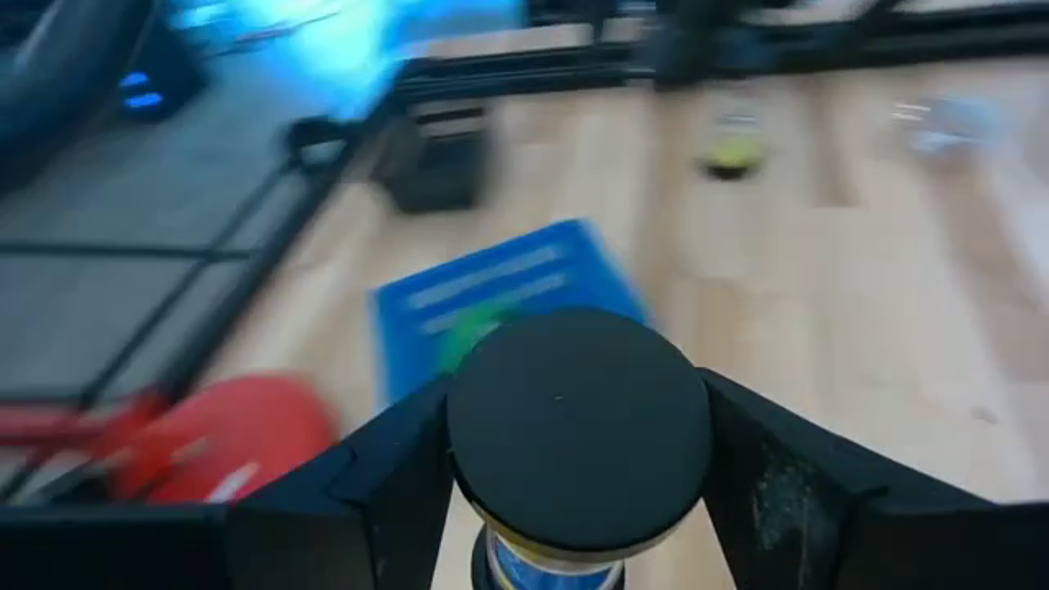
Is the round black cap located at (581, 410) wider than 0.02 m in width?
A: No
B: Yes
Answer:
B
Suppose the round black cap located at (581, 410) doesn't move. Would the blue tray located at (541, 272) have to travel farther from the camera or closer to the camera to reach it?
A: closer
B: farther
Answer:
A
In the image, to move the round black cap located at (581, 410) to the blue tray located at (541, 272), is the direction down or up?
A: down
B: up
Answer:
B
